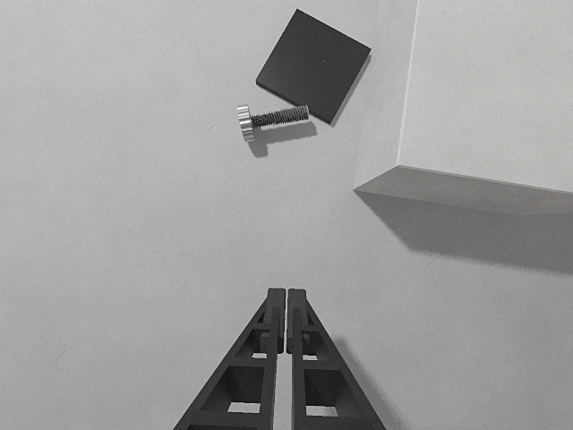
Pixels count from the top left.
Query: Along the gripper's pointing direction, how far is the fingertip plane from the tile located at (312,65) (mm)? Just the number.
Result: 106
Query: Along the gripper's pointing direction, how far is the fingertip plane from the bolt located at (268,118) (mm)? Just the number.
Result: 80
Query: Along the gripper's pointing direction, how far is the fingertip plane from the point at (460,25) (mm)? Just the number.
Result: 43
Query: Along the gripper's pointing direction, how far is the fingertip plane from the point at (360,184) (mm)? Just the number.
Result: 63
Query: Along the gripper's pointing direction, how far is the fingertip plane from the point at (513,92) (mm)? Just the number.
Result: 32
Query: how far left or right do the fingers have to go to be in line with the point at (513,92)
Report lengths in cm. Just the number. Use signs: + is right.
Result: +10
